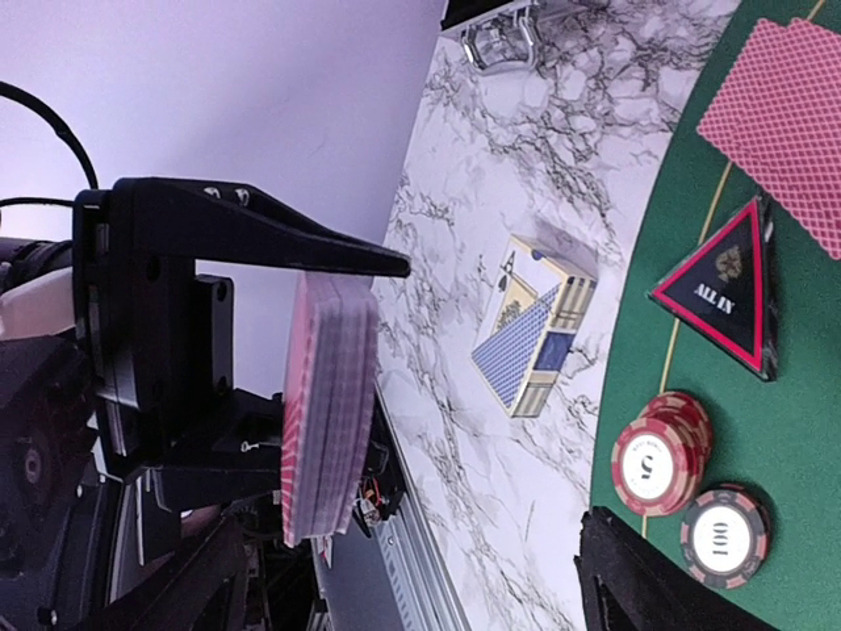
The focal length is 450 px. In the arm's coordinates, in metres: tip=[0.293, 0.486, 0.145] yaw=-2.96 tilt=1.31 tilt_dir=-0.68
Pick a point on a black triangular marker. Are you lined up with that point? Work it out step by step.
Black triangular marker: pixel (719, 289)
Going straight down, the gripper lands at: (414, 541)
Error right in the image ≈ 0.022 m
Error up in the image ≈ 0.072 m
Image right, in the arm's axes = (cos(yaw), sin(yaw)) = (cos(-2.96), sin(-2.96)) = (-0.984, -0.181)
Image up, in the arm's axes = (-sin(yaw), cos(yaw)) = (0.181, -0.984)
Move = error right · image right + error up · image up = 0.022 · (-0.984, -0.181) + 0.072 · (0.181, -0.984) = (-0.009, -0.075) m
Goal = tip + move = (0.293, 0.486) + (-0.009, -0.075) = (0.284, 0.411) m
Distance to move = √((-0.009)² + (-0.075)²) = 0.076 m
Lined up (within 0.02 m)? 0.076 ≥ 0.02, so no
